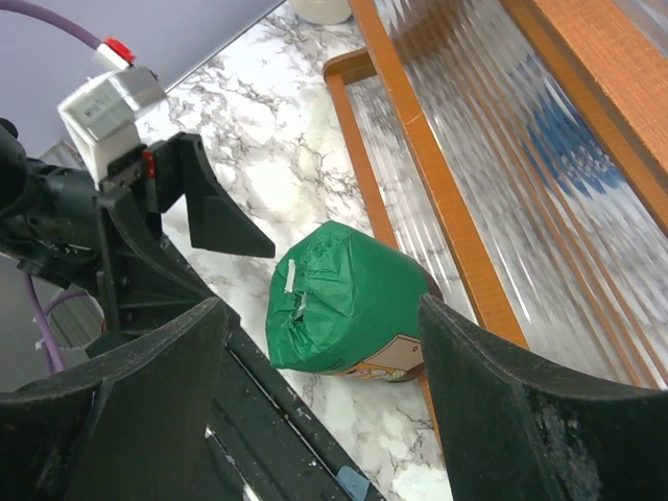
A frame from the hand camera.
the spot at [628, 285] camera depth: 0.381 metres.
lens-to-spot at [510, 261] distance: 0.413 metres.
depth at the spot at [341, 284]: 0.274 metres.
